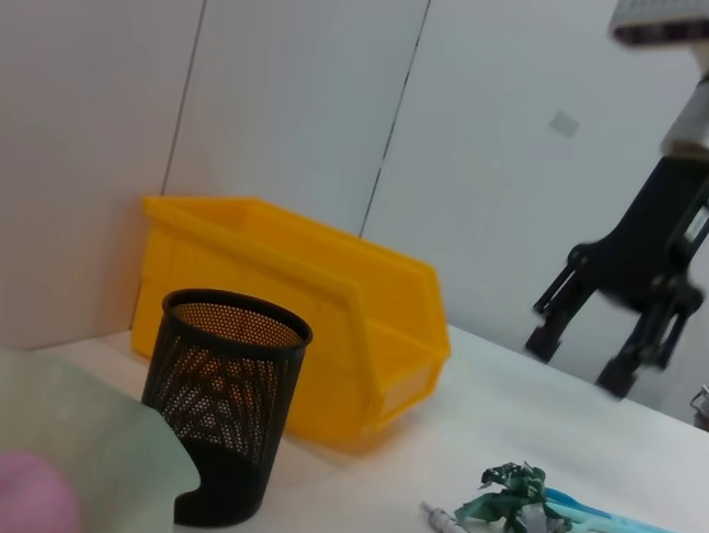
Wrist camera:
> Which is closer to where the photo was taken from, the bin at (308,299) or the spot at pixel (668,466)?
The bin at (308,299)
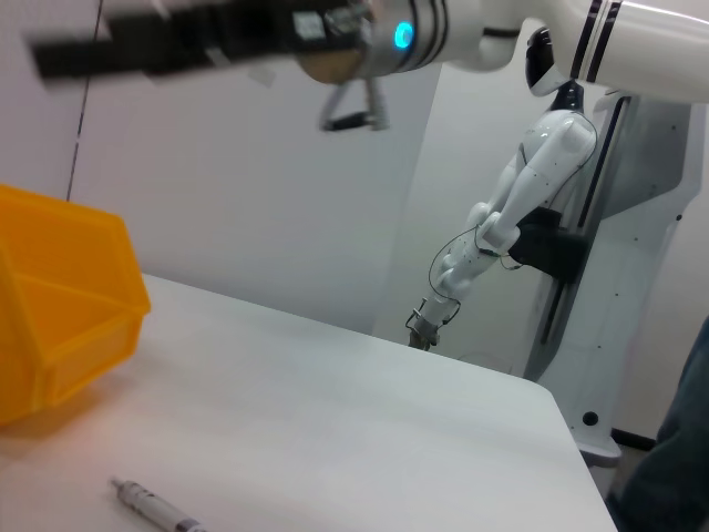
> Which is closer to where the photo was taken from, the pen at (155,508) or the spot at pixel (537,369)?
The pen at (155,508)
